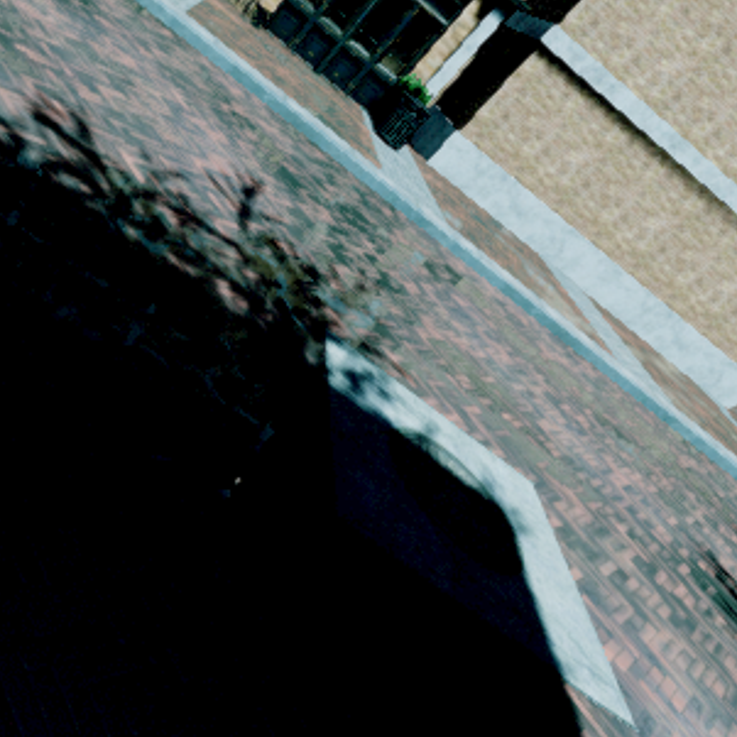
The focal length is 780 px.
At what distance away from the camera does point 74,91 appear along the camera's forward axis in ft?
18.0

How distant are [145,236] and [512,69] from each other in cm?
1360

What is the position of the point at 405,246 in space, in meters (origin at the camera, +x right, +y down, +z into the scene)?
(0.36, -1.54, 9.71)

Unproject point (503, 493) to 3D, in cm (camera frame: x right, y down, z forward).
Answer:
(85, 82, 583)

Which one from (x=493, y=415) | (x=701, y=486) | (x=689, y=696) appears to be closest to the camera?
(x=689, y=696)

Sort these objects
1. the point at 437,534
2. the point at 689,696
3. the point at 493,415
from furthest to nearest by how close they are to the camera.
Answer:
the point at 493,415 > the point at 689,696 > the point at 437,534

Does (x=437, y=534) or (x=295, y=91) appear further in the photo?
(x=295, y=91)

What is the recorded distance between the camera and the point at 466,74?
61.6ft

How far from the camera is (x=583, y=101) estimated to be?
16655mm

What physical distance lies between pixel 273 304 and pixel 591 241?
14.2 metres

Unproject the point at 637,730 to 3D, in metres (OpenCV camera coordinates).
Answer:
(1.32, 1.85, 4.70)

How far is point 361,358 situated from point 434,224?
6066mm

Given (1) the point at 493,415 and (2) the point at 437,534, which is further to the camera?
(1) the point at 493,415

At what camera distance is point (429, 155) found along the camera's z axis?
55.7 feet

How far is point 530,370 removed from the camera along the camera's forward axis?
9.38m

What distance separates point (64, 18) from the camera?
6664 millimetres

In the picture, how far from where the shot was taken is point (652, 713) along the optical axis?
5.01 m

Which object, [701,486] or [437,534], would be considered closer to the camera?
[437,534]

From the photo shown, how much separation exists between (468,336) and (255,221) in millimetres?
3050

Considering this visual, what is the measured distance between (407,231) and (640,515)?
14.5 feet

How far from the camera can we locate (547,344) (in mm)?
11383

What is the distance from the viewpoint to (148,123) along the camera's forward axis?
6178 millimetres

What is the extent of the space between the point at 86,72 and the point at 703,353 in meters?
16.8
